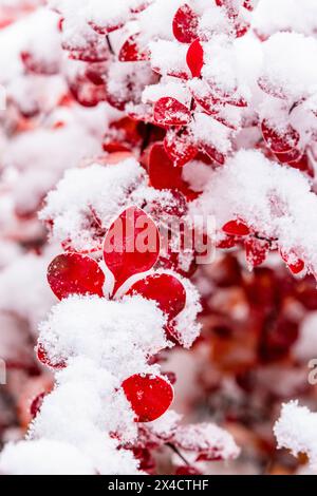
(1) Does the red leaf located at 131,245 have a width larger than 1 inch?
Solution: no
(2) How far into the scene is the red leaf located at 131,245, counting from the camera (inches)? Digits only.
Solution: 11.5
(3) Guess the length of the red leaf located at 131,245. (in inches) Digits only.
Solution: 0.9
